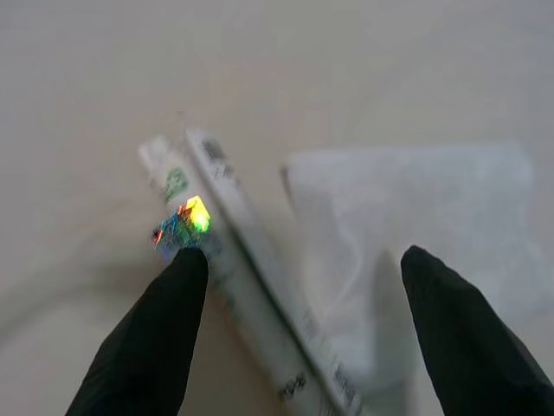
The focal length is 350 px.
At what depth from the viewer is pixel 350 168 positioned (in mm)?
125

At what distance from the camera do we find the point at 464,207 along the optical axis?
4.84 inches

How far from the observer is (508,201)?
125 millimetres

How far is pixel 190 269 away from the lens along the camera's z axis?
89 mm

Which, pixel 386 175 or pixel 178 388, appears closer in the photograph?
pixel 178 388

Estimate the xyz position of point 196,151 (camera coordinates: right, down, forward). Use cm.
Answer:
(-2.9, -2.0, 12.4)

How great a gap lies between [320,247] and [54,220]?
3.44 inches

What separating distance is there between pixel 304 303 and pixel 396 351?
3.2cm

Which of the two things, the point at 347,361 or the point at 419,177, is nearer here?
the point at 347,361

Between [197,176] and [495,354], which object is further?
[197,176]

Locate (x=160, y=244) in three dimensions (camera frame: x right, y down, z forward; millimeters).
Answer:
(-38, 12, 112)

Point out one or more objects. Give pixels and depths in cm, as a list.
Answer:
- small white labelled tube (248, 295): 10.2 cm

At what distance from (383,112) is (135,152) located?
93mm

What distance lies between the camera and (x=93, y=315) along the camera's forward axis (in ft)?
0.346

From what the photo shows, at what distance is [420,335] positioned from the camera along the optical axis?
8.8cm

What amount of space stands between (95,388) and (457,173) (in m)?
0.124

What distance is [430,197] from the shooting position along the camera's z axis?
0.123m

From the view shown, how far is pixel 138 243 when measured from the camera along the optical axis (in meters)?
0.112
